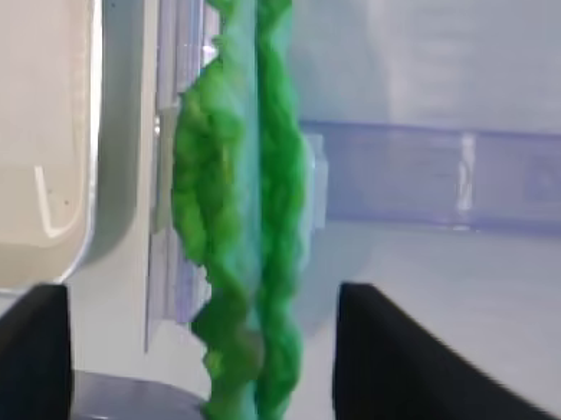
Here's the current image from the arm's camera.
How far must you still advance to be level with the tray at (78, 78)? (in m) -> 0.141
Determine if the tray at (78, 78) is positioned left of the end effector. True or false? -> true
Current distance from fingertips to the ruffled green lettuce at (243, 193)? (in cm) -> 2.5
